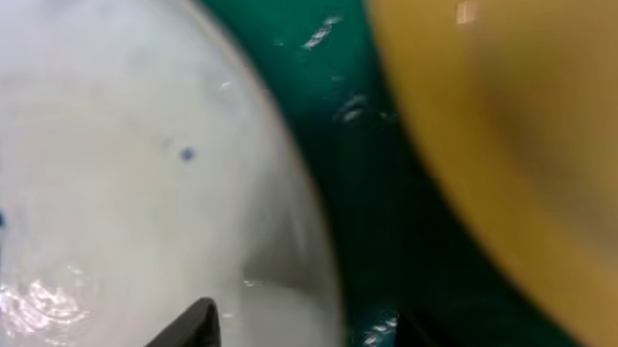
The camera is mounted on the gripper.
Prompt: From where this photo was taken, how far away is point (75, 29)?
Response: approx. 11.4 cm

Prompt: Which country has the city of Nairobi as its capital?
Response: Nairobi is the capital of Kenya.

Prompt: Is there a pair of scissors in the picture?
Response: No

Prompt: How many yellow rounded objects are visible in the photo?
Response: One

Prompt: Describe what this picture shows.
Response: A blurry close-up shows a shiny white rounded object on the left and a yellow rounded object on the right, with a dark green surface between them and dark shapes at the bottom edge.

